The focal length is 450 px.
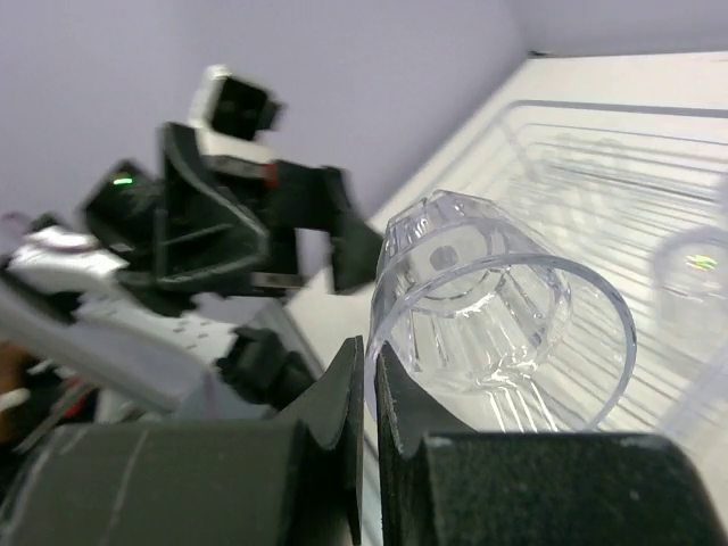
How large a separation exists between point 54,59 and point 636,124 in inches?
31.62

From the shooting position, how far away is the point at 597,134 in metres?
0.630

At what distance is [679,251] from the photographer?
1.106ft

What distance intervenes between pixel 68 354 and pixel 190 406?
22.2cm

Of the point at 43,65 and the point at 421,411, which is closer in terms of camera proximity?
the point at 421,411

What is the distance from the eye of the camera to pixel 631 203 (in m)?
0.526

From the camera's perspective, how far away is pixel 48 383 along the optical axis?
54.02 inches

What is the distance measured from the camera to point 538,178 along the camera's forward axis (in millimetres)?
651

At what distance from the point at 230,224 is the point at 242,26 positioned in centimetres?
60.6

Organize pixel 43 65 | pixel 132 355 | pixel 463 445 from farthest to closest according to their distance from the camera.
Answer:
pixel 132 355 > pixel 43 65 > pixel 463 445

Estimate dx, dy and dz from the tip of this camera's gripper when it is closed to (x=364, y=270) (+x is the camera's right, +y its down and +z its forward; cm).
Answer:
(-0.4, -2.4, 14.3)

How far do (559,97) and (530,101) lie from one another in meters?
0.057

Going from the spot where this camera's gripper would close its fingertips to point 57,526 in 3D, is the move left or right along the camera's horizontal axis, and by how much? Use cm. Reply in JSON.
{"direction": "left", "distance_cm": 1.9}

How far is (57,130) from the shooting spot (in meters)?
0.642

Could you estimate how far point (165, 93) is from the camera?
0.687 metres

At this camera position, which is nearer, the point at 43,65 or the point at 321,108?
the point at 43,65

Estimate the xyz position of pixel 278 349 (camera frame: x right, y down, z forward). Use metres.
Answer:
(-0.125, 0.092, 0.590)

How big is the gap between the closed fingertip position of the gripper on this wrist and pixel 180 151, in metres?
0.182

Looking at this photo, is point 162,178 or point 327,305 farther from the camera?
point 327,305

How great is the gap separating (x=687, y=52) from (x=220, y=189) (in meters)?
0.712

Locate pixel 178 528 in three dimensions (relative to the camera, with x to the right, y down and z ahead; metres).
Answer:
(-0.013, 0.016, 0.029)

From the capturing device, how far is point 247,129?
12.58 inches

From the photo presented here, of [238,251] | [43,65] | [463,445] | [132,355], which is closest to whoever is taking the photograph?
[463,445]

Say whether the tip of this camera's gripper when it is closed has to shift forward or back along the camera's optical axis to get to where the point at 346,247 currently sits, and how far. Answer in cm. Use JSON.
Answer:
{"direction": "forward", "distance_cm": 15.3}

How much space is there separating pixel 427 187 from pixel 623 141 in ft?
1.080

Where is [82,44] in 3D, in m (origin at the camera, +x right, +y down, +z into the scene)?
(-0.407, -0.330, 0.619)

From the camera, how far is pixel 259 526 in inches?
1.15
